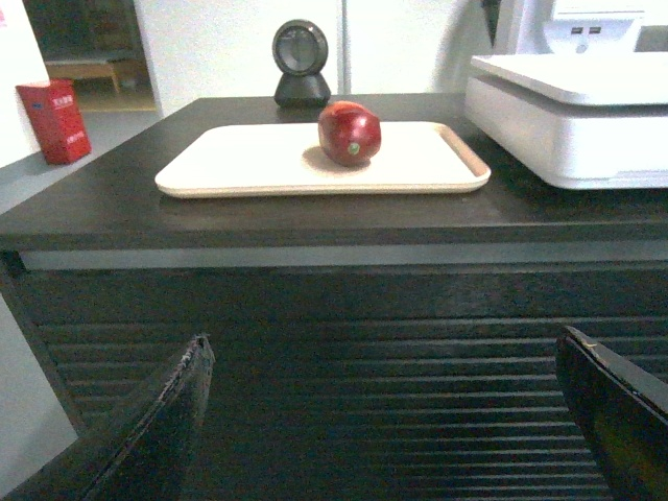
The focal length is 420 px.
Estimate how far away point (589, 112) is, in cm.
30.9
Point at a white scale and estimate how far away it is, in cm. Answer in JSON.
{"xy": [583, 125], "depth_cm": 30.5}
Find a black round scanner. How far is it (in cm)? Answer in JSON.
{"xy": [303, 62], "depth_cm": 71.3}
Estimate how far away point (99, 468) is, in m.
0.063
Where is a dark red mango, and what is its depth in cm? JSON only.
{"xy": [349, 134], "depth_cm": 39.8}
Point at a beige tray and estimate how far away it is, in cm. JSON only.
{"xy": [251, 162], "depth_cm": 45.7}
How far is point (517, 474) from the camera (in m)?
0.438
